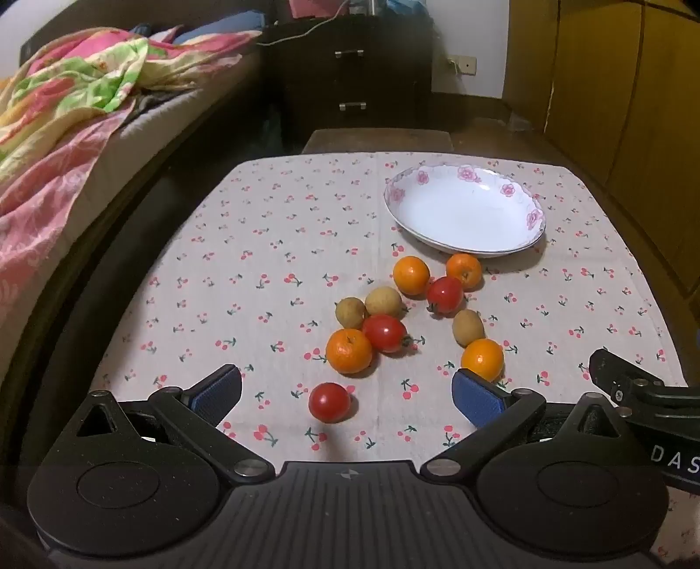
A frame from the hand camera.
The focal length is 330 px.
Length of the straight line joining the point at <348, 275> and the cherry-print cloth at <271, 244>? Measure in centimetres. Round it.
10 centimeters
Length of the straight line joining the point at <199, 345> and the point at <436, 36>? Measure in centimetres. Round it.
154 centimeters
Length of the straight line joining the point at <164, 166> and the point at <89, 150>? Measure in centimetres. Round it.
16 centimeters
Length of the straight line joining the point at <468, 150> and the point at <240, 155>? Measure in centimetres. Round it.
83 centimeters
